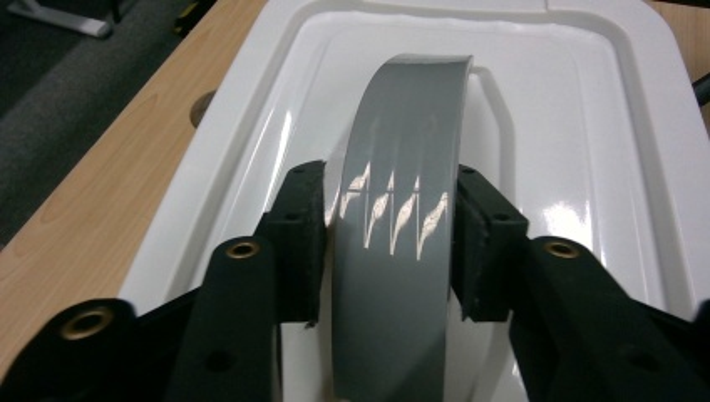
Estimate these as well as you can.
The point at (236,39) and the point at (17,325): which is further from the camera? point at (236,39)
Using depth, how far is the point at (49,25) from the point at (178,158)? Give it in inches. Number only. 70.6
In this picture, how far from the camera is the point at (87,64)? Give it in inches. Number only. 54.1
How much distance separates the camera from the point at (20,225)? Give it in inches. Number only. 42.2
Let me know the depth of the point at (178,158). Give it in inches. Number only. 11.6
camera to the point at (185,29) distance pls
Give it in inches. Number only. 54.2
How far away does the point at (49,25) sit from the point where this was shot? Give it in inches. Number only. 59.2
